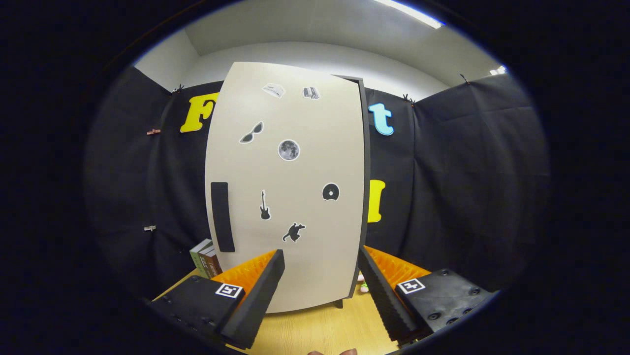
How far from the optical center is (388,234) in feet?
3.276

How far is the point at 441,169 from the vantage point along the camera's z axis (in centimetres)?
78.9

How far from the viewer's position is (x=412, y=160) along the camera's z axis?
99.9 centimetres

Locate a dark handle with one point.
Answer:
(222, 216)

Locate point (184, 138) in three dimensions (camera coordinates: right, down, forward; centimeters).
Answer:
(-81.3, -31.6, 68.3)

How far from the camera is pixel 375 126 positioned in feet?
3.076

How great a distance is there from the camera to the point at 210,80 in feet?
2.230

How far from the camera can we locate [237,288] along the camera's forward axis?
6.8 centimetres

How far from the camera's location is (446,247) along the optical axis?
67.0 centimetres

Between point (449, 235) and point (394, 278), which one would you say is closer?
point (394, 278)

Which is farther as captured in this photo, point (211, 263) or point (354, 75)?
point (354, 75)

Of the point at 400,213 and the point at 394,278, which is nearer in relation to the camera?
the point at 394,278

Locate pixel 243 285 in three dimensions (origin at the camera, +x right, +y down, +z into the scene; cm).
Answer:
(-5.2, 8.0, 8.1)

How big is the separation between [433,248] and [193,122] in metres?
1.750

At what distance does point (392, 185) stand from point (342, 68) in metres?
1.074

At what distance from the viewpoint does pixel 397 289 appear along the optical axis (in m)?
0.067

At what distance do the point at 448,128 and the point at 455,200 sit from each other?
1.611 feet

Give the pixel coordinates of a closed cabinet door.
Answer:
(288, 187)

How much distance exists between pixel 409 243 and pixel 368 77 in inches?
58.40

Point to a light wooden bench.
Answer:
(315, 330)
